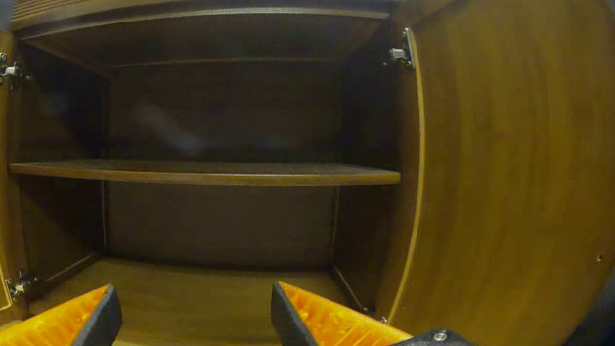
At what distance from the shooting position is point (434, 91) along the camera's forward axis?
0.971ft

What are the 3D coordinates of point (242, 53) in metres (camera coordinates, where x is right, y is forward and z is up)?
(-0.108, 0.531, 0.250)

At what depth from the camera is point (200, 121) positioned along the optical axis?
24.13 inches

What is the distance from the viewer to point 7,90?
268 mm

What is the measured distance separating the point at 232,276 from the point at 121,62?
57.1cm

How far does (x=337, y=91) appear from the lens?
646 mm

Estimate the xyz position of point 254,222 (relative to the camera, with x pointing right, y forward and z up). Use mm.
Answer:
(-112, 676, -123)

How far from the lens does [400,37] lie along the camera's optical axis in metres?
0.335

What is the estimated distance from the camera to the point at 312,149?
65.5cm

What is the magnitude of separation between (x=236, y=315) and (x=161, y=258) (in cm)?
29.4

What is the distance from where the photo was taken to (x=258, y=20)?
35.3cm

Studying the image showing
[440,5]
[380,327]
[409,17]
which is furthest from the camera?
[409,17]

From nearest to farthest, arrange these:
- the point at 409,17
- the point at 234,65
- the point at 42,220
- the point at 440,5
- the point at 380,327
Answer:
the point at 380,327, the point at 440,5, the point at 409,17, the point at 42,220, the point at 234,65

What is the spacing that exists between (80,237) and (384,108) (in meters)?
0.619

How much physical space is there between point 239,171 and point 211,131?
28.5 centimetres

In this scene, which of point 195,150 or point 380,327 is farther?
point 195,150

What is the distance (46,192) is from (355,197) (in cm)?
54.6

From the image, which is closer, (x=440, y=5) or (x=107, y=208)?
(x=440, y=5)

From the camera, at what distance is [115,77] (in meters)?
0.568

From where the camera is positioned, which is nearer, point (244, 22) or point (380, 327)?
point (380, 327)

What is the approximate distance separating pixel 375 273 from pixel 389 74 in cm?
30.0

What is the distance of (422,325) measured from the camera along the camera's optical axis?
0.289 metres

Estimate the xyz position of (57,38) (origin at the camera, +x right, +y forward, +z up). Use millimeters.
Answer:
(-345, 304, 225)
